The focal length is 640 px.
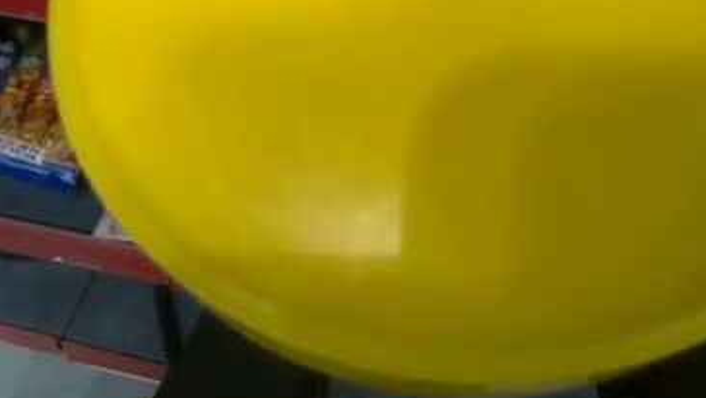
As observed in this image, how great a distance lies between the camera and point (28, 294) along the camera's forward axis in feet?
3.621

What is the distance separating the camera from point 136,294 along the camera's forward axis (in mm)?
1084

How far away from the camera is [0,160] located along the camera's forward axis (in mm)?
720

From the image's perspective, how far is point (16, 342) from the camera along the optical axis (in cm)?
111.7

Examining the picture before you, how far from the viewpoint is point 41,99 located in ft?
2.454

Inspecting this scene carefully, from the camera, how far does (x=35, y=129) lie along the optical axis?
0.727 metres

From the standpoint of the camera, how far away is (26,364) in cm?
114.4

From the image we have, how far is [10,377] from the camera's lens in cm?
114.0
